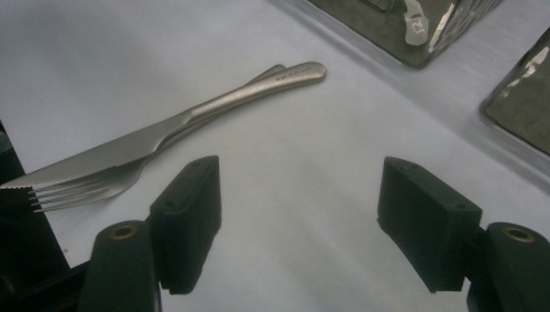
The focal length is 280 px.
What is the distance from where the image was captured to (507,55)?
0.206 m

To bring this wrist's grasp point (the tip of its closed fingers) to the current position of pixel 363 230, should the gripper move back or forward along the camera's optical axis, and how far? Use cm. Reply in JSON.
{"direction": "forward", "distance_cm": 5.4}

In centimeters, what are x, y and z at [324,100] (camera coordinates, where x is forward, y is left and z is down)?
(20.7, -3.8, -4.1)

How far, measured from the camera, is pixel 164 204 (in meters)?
0.070

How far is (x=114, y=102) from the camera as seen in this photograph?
0.755ft

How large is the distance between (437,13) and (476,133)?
8.0 cm

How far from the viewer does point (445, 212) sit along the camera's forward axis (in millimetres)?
69

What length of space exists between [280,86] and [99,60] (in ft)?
0.566

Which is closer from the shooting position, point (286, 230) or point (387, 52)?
point (286, 230)

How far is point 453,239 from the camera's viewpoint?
0.068 meters

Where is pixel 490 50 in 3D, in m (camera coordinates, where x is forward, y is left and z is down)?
(0.209, -0.162, -0.080)

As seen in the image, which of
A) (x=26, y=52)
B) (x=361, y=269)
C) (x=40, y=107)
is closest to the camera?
(x=361, y=269)

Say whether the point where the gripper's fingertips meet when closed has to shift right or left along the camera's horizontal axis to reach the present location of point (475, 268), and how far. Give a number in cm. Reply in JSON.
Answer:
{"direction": "right", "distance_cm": 3.8}

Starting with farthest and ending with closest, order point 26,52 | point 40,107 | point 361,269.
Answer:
point 26,52 → point 40,107 → point 361,269

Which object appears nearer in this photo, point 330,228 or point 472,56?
point 330,228

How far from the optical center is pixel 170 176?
0.642 feet

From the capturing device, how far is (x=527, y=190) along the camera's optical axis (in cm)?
16.5

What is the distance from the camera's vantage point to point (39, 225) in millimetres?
227

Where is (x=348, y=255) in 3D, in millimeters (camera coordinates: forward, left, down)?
(161, -43, 56)

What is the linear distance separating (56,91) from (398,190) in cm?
28.4

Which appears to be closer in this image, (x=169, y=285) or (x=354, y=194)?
(x=169, y=285)

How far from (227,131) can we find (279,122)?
0.038 m

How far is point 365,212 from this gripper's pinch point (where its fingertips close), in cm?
7.8

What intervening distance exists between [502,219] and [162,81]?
255 mm

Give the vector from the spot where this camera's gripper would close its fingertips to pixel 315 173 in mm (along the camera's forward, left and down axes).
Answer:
(72, -18, 3)

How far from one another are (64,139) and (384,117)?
24.4 centimetres

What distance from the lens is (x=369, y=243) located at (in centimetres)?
16.3
